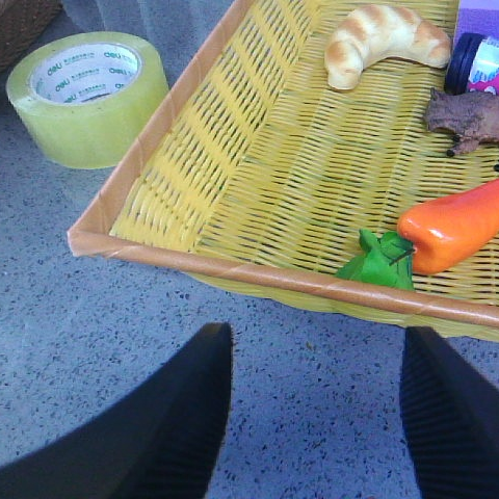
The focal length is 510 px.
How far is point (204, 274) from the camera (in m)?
0.234
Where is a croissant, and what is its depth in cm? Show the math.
Pixel: (375, 33)
Edges: (324, 54), (437, 28)
Apparent size = √((437 − 324)² + (54 − 28)²) = 116 px
Physical size ≈ 10.0 cm
Depth = focal length × physical size / apparent size = 510 × 10.0 / 116 = 44.0 cm
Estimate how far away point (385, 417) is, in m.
0.265
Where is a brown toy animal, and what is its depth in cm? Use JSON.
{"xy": [479, 116], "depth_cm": 36.2}
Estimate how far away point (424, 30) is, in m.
0.429
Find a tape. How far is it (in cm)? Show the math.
Pixel: (86, 122)
Edges: (30, 134), (158, 56)
Apparent size = √((158 − 30)² + (134 − 56)²) = 150 px
Physical size ≈ 10.9 cm
Depth = focal length × physical size / apparent size = 510 × 10.9 / 150 = 37.1 cm
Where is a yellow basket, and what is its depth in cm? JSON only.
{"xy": [248, 186], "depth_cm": 35.5}
